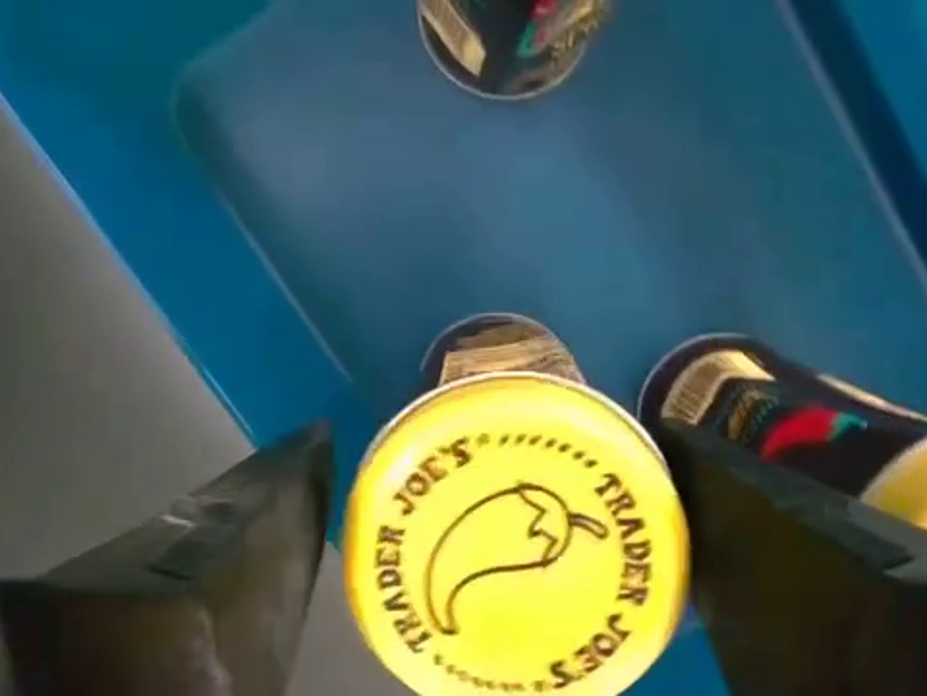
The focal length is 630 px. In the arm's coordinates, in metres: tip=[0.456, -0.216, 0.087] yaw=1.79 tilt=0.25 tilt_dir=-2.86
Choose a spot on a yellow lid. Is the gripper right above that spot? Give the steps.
Yellow lid: pixel (516, 544)
Going straight down, the gripper lands at: (509, 454)
Offset right in the image ≈ -0.001 m
Offset up in the image ≈ -0.005 m
Image right, in the arm's axes = (cos(yaw), sin(yaw)) = (cos(1.79), sin(1.79)) = (-0.217, 0.976)
Image up, in the arm's axes = (-sin(yaw), cos(yaw)) = (-0.976, -0.217)
Move = offset right × image right + offset up × image up = -0.001 × (-0.217, 0.976) + (-0.005) × (-0.976, -0.217) = (0.005, 0.000) m
Goal = tip + move = (0.456, -0.216) + (0.005, 0.000) = (0.461, -0.216) m
Length of the move = √(0.005² + 0.000²) = 0.005 m
Lined up (within 0.02 m)? 0.005 < 0.02, so yes
